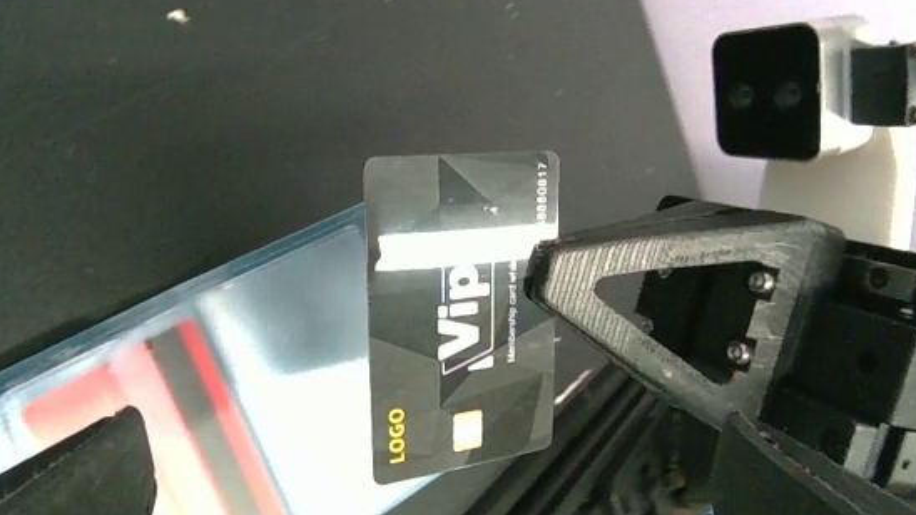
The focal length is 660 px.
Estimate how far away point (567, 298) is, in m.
0.174
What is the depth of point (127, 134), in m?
0.209
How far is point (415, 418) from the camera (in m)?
0.173
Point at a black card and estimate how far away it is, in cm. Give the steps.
Position in the image: (463, 346)
Opposite edges: (460, 156), (469, 464)
Size in pixels = sqrt((469 - 460)**2 + (464 - 156)**2) = 308 px
Physical size ~ 8.4 cm
Depth = focal length * physical size / size in pixels = 660 * 8.4 / 308 = 18.0 cm
